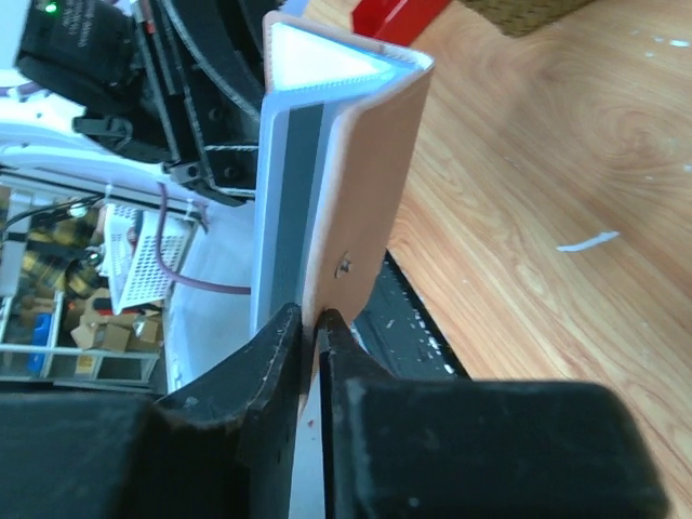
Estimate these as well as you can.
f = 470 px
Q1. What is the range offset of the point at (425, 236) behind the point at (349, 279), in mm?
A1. 220 mm.

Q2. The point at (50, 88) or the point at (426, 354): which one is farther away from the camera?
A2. The point at (426, 354).

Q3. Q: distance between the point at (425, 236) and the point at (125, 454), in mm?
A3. 337 mm.

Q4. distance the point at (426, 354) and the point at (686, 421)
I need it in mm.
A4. 162 mm.

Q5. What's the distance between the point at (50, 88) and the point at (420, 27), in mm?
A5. 296 mm.

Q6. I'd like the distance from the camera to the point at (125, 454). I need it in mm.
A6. 36 mm.

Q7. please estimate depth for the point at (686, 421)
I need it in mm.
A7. 206 mm.

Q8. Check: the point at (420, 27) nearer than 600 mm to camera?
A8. Yes.

